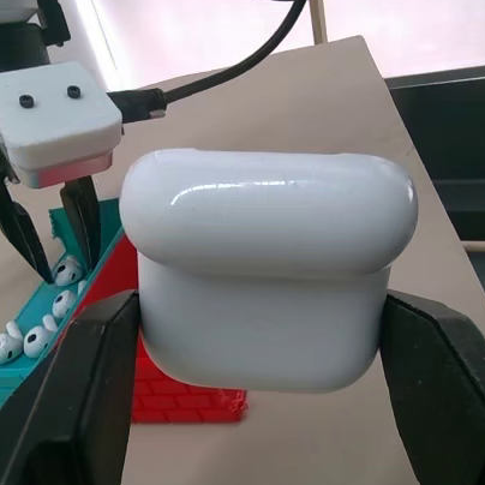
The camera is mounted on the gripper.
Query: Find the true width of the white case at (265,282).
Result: 4.8 centimeters
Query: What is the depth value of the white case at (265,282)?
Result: 8.9 centimeters
